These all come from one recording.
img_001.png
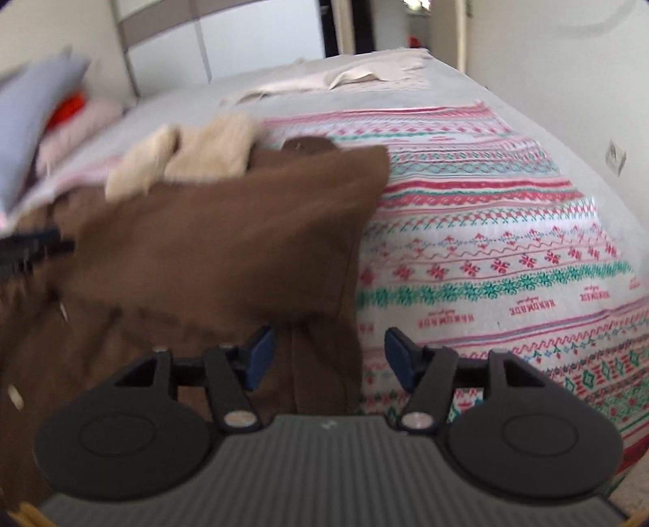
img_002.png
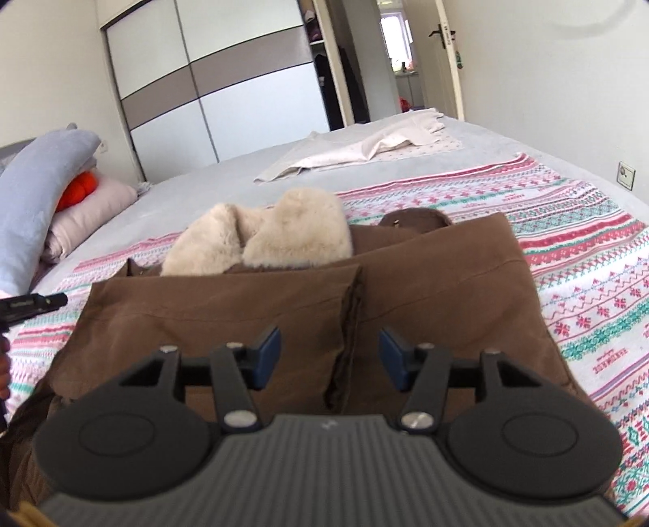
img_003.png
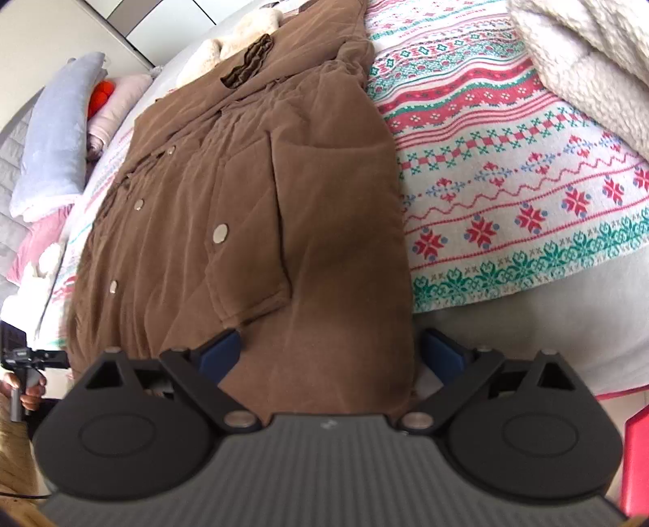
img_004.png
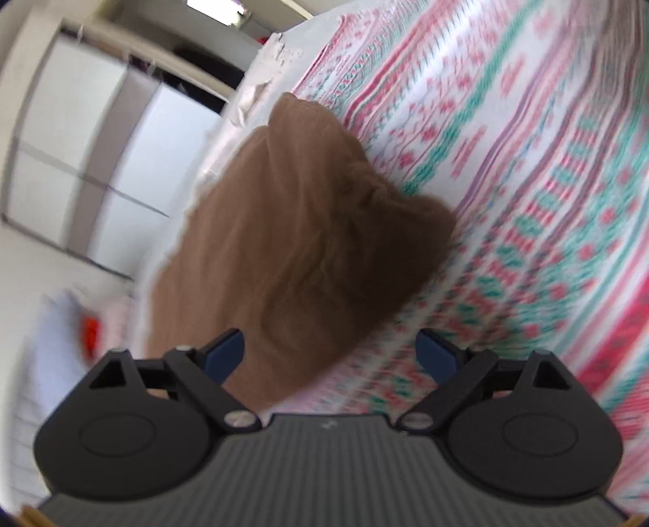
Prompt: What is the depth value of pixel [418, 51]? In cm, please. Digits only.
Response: 23.1

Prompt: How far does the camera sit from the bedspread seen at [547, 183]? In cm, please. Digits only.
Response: 11.4

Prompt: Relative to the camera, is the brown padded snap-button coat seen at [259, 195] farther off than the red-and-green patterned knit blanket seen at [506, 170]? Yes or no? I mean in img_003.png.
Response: Yes

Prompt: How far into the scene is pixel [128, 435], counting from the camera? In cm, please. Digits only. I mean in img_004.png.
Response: 4.5

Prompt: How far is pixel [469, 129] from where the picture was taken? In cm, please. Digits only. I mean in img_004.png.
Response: 16.3

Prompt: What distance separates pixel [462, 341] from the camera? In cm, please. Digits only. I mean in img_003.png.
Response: 12.5

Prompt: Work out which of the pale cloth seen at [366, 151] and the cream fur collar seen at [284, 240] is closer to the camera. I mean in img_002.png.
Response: cream fur collar

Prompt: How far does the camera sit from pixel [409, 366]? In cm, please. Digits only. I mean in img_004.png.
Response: 14.5

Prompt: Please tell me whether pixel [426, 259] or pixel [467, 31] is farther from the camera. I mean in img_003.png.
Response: pixel [467, 31]

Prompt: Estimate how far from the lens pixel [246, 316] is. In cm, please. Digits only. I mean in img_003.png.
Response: 15.7

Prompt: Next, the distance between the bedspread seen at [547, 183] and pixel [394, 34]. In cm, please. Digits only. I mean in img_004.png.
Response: 28.9

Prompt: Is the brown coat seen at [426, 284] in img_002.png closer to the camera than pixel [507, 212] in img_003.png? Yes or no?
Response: No

